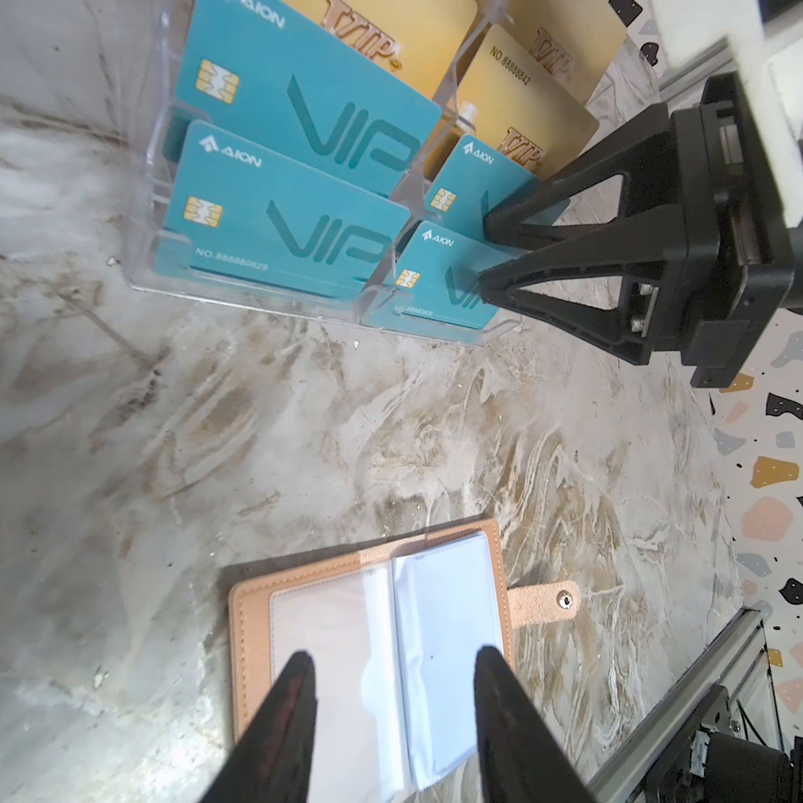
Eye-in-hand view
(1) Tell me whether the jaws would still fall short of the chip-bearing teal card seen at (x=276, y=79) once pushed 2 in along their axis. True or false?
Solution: True
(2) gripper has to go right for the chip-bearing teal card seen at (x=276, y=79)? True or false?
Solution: False
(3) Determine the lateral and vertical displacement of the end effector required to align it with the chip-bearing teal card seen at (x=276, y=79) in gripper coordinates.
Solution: Left: 1.4 in; up: 4.5 in
